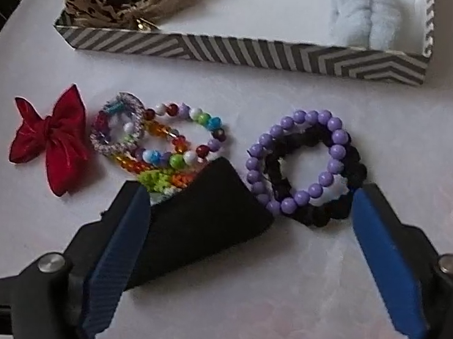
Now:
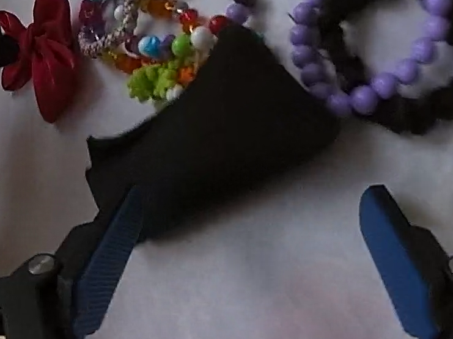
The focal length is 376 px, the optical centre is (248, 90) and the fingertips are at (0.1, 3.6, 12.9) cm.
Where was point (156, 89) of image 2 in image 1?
[156, 186]
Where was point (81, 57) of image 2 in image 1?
[91, 152]
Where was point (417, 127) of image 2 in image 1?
[318, 223]
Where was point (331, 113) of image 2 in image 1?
[268, 213]
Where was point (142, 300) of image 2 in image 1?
[127, 329]
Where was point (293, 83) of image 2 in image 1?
[249, 193]
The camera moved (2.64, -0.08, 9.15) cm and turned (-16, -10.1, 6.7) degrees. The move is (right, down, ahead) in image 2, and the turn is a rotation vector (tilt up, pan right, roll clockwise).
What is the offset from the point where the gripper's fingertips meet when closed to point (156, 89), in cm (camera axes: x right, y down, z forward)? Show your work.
Match in image 1: (156, 186)
Lens distortion: small
With the camera's turn undone = (156, 186) rotated by (16, 10.1, -6.7) degrees = (231, 84)
Shift in x = 231 - 156 = 75 px
Pixels from centre = 231 - 248 = -17 px
Depth = (focal length * move right - pixels from centre * move ahead) / shift = (376 * 2.64 - (-17) * 9.15) / 75 = (992.64 - (-155.55)) / 75 = 1148.19 / 75 = 15.3 cm
Right of the camera = (x - centre x) * depth / focal length = (156 - 248) * 15.3 / 376 = -3.7 cm
Down from the camera = (y - centre y) * depth / focal length = (89 - 90) * 15.3 / 376 = 0.0 cm
Offset = (right, down, depth) - fingertips = (-3.7, 0.0, 15.3) - (0.1, 3.6, 12.9) = (-3.8, -3.6, 2.4) cm
Would closing now pinch that exact spot? no
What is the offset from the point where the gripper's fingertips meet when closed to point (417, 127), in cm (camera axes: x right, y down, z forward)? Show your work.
Match in image 1: (318, 223)
Lens distortion: too large to triangulate
Depth by eye ≈ 11.5 cm
Right of the camera ≈ 5.6 cm
Down from the camera ≈ 1.2 cm
Offset = (right, down, depth) - fingertips = (5.6, 1.2, 11.5) - (0.1, 3.6, 12.9) = (5.5, -2.4, -1.4) cm
Would closing now pinch that exact spot? no
